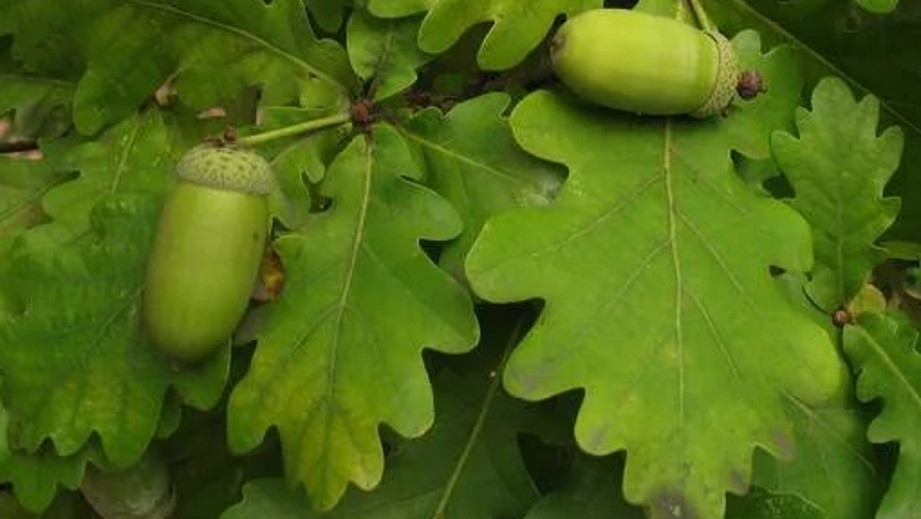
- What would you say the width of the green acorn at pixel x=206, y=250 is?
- 1.6 cm
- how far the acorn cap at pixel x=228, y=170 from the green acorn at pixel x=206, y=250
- 1.2 cm
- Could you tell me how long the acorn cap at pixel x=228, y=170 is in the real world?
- 1.4 cm
